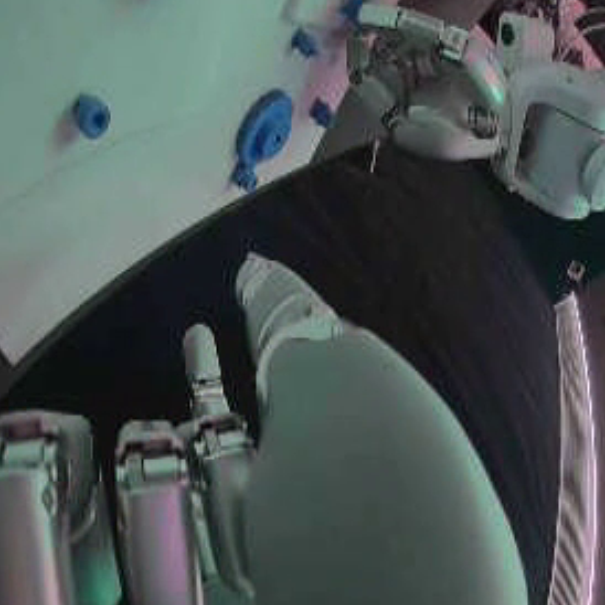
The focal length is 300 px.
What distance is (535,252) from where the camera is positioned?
1.99 metres

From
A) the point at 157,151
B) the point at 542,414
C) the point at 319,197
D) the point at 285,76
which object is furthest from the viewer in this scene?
the point at 542,414

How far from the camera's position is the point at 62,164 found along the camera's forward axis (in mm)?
114

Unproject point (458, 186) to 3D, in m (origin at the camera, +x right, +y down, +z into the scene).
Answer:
(0.954, -0.614, 1.720)

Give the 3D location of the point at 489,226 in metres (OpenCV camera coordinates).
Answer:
(1.184, -0.444, 1.733)

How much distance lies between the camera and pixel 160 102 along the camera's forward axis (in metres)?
0.15

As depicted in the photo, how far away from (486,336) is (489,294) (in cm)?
24.6

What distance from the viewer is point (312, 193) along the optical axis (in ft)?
3.26

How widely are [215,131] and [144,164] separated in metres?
0.06

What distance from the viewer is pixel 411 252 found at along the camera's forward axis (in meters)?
1.16

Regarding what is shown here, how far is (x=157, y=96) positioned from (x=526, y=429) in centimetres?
161.4

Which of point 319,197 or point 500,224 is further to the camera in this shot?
point 500,224

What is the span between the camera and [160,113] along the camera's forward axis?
15.5cm

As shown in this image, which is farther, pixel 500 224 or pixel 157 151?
pixel 500 224

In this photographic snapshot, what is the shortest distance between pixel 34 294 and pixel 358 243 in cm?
95.1

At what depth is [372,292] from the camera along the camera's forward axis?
0.95 metres

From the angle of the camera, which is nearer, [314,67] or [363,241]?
[314,67]

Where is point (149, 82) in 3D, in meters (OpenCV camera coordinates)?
(-0.074, -0.094, 0.131)

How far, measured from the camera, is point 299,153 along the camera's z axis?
0.38 meters

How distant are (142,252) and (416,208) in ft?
4.28

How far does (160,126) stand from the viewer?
0.16 m

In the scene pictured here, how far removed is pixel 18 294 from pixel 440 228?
1.52 metres

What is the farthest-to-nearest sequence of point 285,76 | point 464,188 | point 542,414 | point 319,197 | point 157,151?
point 464,188 > point 542,414 > point 319,197 > point 285,76 > point 157,151
